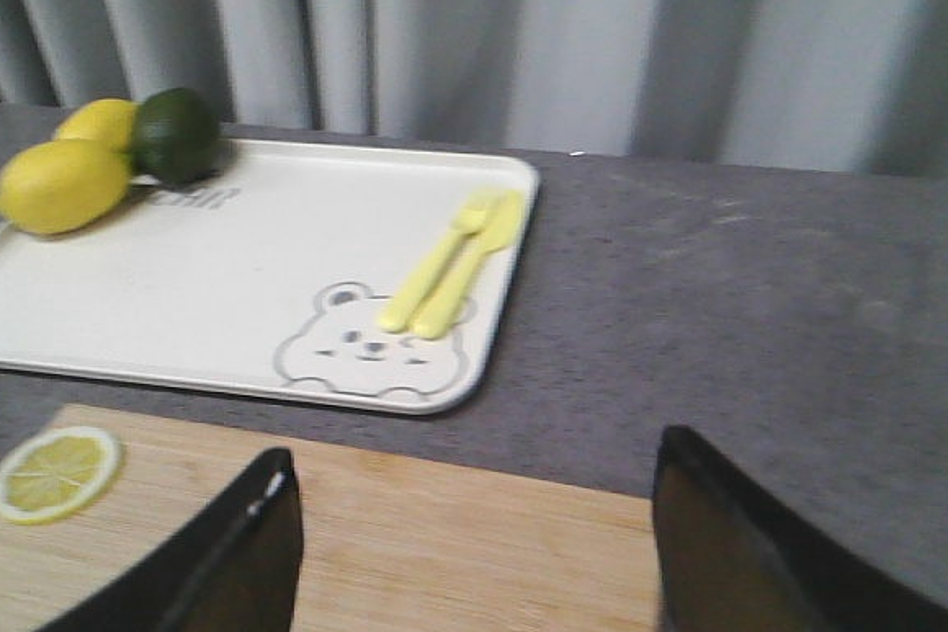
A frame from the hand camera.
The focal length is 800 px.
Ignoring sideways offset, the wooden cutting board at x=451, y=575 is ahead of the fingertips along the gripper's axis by 19.0 cm.
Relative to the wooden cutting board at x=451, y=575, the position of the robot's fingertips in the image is higher.
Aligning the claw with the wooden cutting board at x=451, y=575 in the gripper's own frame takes 1.1 cm left and 17.7 cm down.
